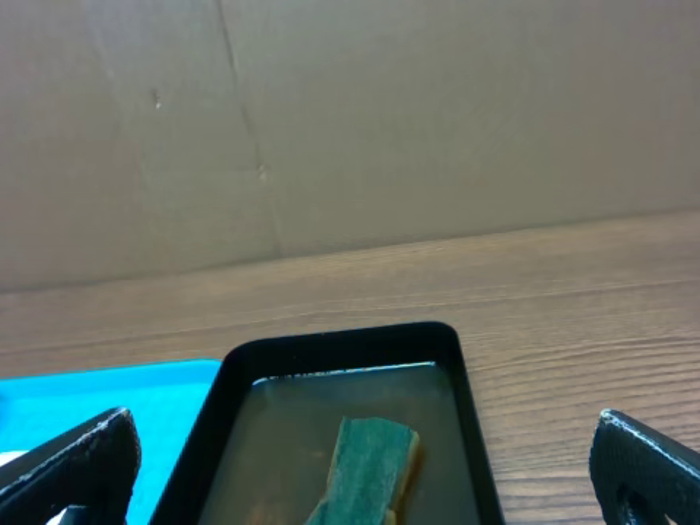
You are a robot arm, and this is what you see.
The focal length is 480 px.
Fingertips: closer than 9 in to the black tray at (x=299, y=381)? Return JSON.
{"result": false}
